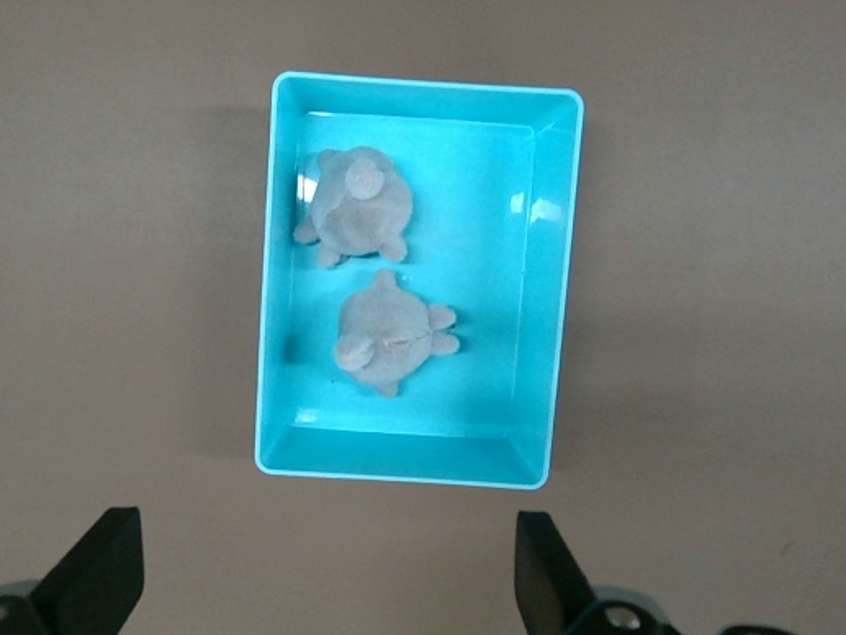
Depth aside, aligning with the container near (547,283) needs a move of 6.4 inches to the right and 2.0 inches up.
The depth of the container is 21.3 inches.
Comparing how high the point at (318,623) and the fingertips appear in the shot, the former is lower.
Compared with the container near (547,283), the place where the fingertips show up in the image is lower.
